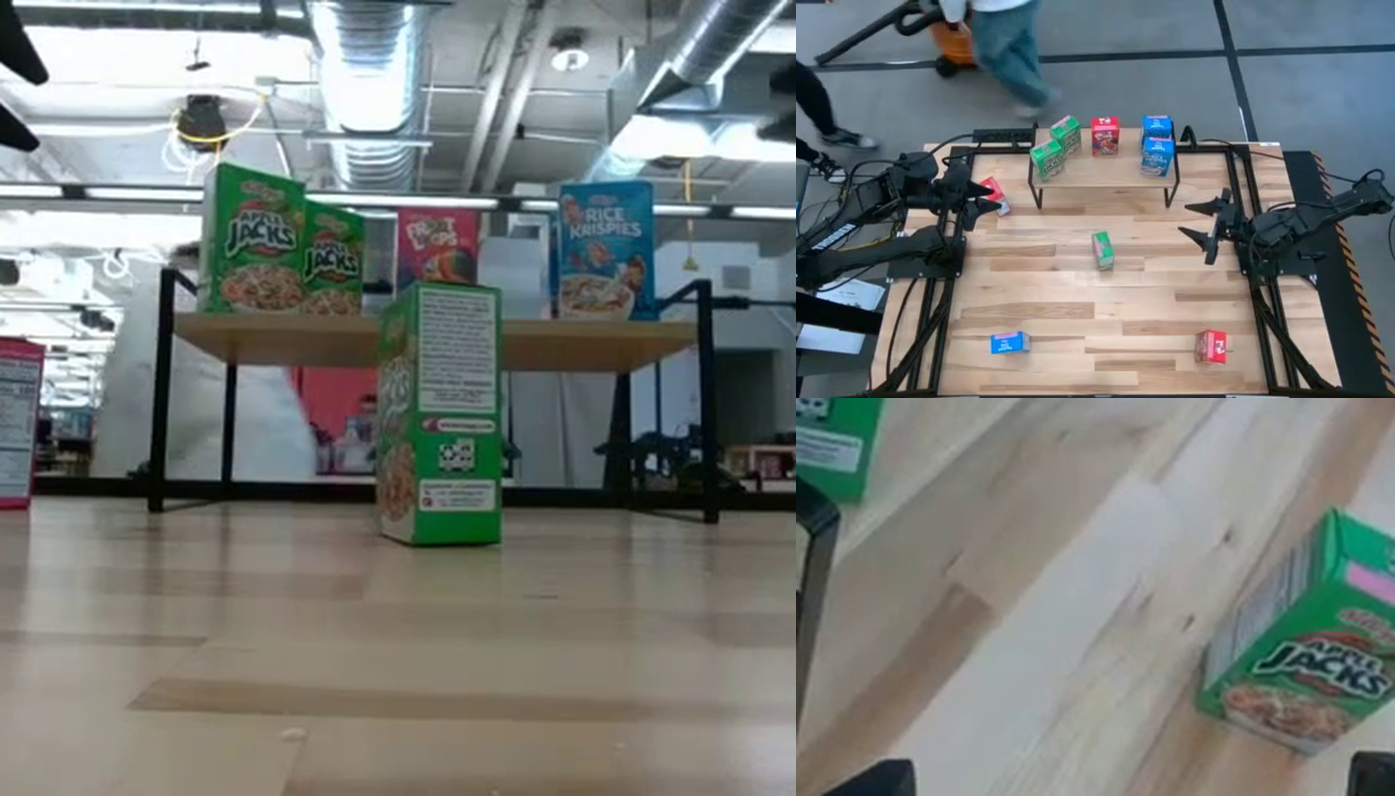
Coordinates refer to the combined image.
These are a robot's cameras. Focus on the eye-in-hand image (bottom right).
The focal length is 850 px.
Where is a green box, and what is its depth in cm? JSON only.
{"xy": [1333, 637], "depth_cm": 37.3}
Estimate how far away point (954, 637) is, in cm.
41.4
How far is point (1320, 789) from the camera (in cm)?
44.5
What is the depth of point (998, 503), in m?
0.47
